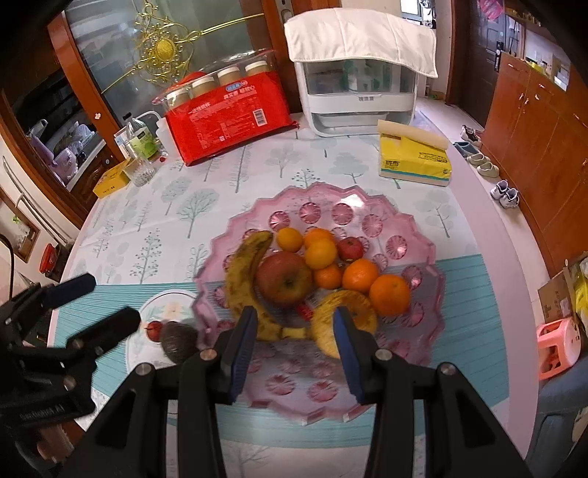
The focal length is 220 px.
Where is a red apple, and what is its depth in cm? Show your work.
Pixel: (285, 278)
Endpoints: (267, 256), (299, 304)
Size in the image = √((299 − 267)² + (304 − 256)²) = 58 px
Physical size ≈ 6.5 cm
Depth = focal length × physical size ÷ size in the image = 220 × 6.5 ÷ 58 = 24.7 cm
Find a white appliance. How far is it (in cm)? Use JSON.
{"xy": [358, 92], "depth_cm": 34.5}
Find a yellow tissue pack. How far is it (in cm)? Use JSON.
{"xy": [413, 162], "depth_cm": 31.9}
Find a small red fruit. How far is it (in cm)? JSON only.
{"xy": [351, 248], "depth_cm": 26.1}
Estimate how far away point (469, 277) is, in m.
0.252
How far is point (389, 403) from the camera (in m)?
0.053
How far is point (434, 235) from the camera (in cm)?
29.6
